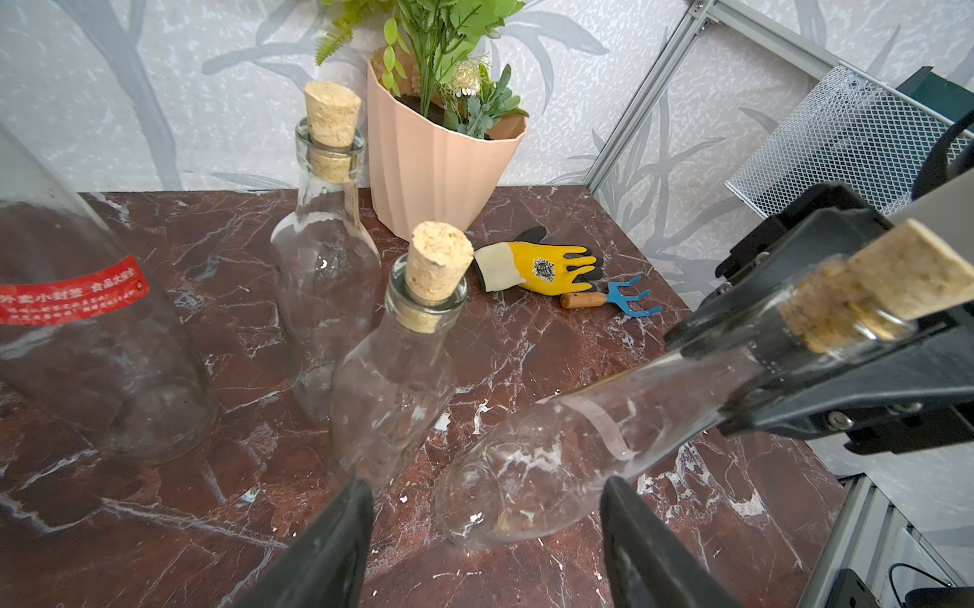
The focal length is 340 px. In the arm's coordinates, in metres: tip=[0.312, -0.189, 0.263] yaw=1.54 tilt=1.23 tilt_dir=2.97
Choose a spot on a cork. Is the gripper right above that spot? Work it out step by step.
Cork: pixel (827, 305)
Where the gripper would land: (374, 584)
Gap right in the image: about 0.080 m
Gap up in the image: about 0.036 m
Image right, in the arm's axes = (cos(yaw), sin(yaw)) = (cos(1.54), sin(1.54)) = (0.031, 1.000)
Image up, in the arm's axes = (-sin(yaw), cos(yaw)) = (-1.000, 0.031)
Move = gap right * image right + gap up * image up = 0.080 * (0.031, 1.000) + 0.036 * (-1.000, 0.031) = (-0.034, 0.081) m
New position = tip + move = (0.312, -0.189) + (-0.034, 0.081) = (0.278, -0.108) m
Length of the move = sqrt((-0.034)^2 + 0.081^2) = 0.088 m
Lined up (within 0.02 m)? 0.088 >= 0.02, so no
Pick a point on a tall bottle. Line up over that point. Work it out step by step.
Tall bottle: pixel (393, 376)
Where the gripper would land: (374, 584)
Gap right in the image: about -0.027 m (measured in the arm's xy plane; from this camera angle, the point appears right of the landing spot)
Gap up in the image: about 0.055 m
Image right, in the arm's axes = (cos(yaw), sin(yaw)) = (cos(1.54), sin(1.54)) = (0.031, 1.000)
Image up, in the arm's axes = (-sin(yaw), cos(yaw)) = (-1.000, 0.031)
Move = gap right * image right + gap up * image up = -0.027 * (0.031, 1.000) + 0.055 * (-1.000, 0.031) = (-0.056, -0.025) m
New position = tip + move = (0.312, -0.189) + (-0.056, -0.025) = (0.256, -0.214) m
Length of the move = sqrt((-0.056)^2 + (-0.025)^2) = 0.061 m
Lined up to begin with (within 0.02 m)? 0.061 >= 0.02, so no
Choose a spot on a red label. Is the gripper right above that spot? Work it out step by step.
Red label: pixel (79, 298)
Where the gripper would land: (374, 584)
Gap right in the image: about -0.166 m
Gap up in the image: about 0.077 m
Image right, in the arm's axes = (cos(yaw), sin(yaw)) = (cos(1.54), sin(1.54)) = (0.031, 1.000)
Image up, in the arm's axes = (-sin(yaw), cos(yaw)) = (-1.000, 0.031)
Move = gap right * image right + gap up * image up = -0.166 * (0.031, 1.000) + 0.077 * (-1.000, 0.031) = (-0.082, -0.164) m
New position = tip + move = (0.312, -0.189) + (-0.082, -0.164) = (0.230, -0.353) m
Length of the move = sqrt((-0.082)^2 + (-0.164)^2) = 0.183 m
Lined up (within 0.02 m)? 0.183 >= 0.02, so no
